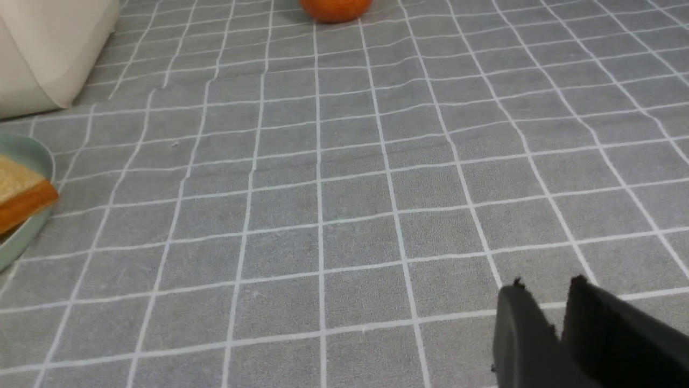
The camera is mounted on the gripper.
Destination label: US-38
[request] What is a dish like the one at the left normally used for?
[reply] It is normally used for holding or serving food.
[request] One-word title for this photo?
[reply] Tablecloth
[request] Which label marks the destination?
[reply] The destination label is US-38.
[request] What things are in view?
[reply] A grey checked cloth, a round orange object, a dish with bread-like food on it, a pale object and a black gripper are in view.
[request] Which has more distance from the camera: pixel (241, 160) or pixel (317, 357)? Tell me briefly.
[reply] That's pixel (241, 160).
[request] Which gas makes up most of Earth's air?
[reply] Nitrogen
